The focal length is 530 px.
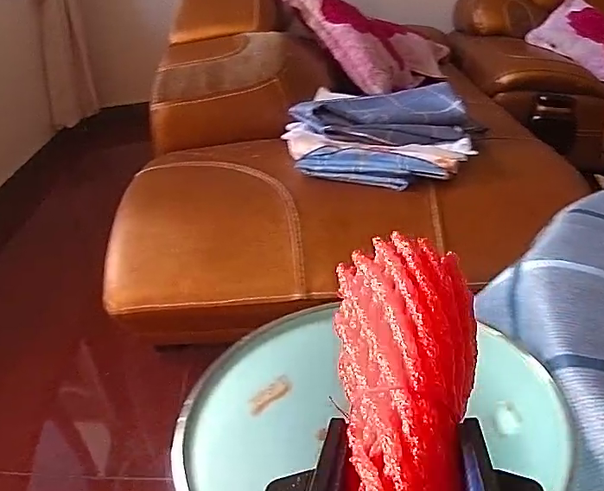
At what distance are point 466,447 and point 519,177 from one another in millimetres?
1016

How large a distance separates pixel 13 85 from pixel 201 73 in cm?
131.3

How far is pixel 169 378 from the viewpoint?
113.8 cm

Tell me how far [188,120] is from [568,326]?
1080 mm

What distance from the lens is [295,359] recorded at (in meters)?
0.362

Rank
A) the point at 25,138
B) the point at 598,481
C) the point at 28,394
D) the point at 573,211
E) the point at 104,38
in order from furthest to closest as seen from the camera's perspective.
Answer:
the point at 104,38, the point at 25,138, the point at 28,394, the point at 573,211, the point at 598,481

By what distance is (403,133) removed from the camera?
42.19 inches

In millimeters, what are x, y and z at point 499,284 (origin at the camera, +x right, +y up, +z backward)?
(154, -30, -397)

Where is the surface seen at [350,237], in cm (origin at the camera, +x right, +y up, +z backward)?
(8.4, 1.4, -92.9)

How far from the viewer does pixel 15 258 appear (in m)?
1.685

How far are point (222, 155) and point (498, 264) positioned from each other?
0.619 metres

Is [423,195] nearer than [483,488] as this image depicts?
No

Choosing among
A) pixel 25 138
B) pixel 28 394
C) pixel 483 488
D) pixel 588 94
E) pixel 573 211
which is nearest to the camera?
pixel 483 488

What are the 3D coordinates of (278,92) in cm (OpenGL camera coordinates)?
(-6.4, 36.2, -123.9)

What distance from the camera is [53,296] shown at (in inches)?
57.72

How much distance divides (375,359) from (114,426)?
106.3 centimetres

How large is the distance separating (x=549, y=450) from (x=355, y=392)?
20.8 centimetres

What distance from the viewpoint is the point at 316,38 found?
1.505 meters

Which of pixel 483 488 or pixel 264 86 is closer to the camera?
pixel 483 488

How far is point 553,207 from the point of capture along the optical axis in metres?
0.950

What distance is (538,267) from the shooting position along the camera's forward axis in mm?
375

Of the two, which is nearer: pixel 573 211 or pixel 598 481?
pixel 598 481

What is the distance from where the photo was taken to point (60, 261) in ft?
5.359
